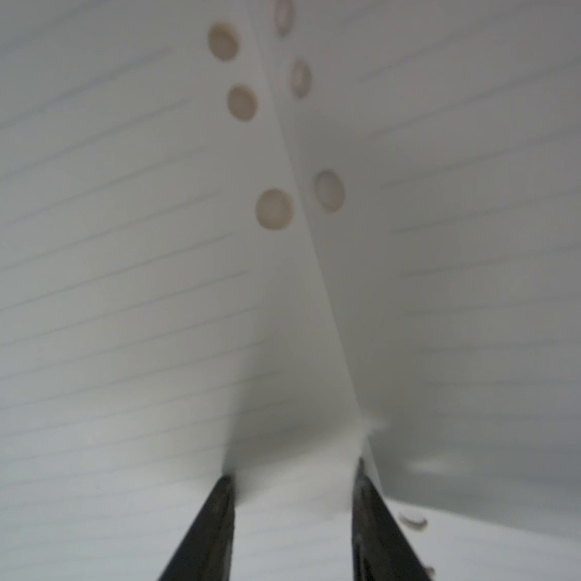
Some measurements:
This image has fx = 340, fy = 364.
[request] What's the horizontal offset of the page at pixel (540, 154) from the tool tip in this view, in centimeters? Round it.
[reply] 4 cm right
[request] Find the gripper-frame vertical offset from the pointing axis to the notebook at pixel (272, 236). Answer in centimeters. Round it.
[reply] 7 cm up
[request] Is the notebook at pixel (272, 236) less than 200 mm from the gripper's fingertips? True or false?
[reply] True
